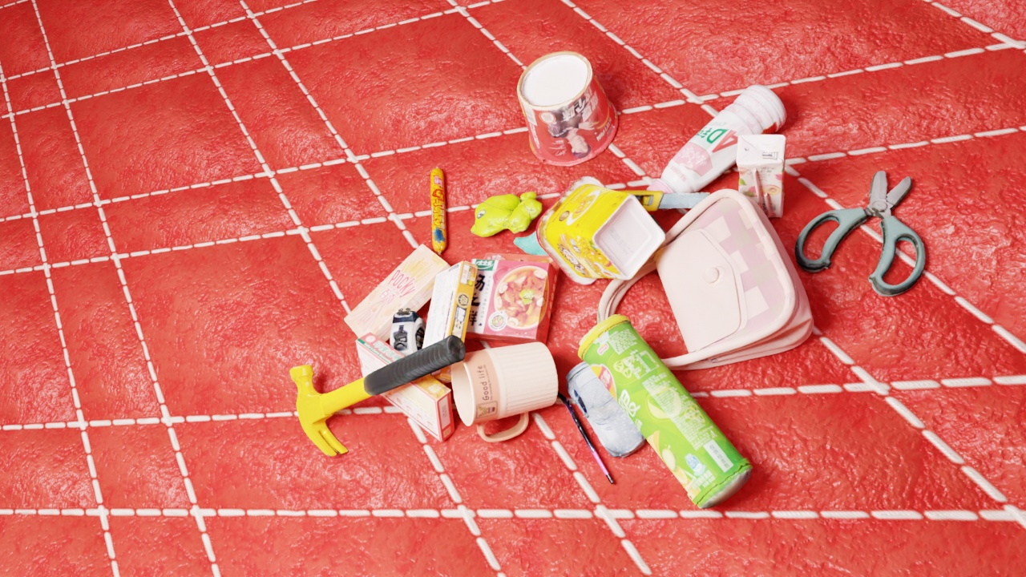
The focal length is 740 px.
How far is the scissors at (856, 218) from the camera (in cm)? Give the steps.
Edges: (794, 246), (924, 247)
True size across the line of sight ≈ 15.3 cm
Size in pixels = √((924 − 794)² + (247 − 246)²) = 130 px
Distance from the camera = focal length × true size / size in pixels = 740 × 15.3 / 130 = 87.1 cm
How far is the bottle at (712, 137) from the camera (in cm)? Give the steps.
Edges: (665, 193), (776, 94)
True size across the line of sight ≈ 19.4 cm
Size in pixels = √((776 − 665)² + (193 − 94)²) = 149 px
Distance from the camera = focal length × true size / size in pixels = 740 × 19.4 / 149 = 96.3 cm
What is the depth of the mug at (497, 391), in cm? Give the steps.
Edges: (452, 389), (559, 389)
True size across the line of sight ≈ 12.6 cm
Size in pixels = 559 − 452 = 107 px
Distance from the camera = focal length × true size / size in pixels = 740 × 12.6 / 107 = 87.1 cm
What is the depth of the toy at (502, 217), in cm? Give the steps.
Edges: (474, 217), (542, 208)
True size across the line of sight ≈ 9.7 cm
Size in pixels = √((542 − 474)² + (217 − 208)²) = 69 px
Distance from the camera = focal length × true size / size in pixels = 740 × 9.7 / 69 = 104.0 cm
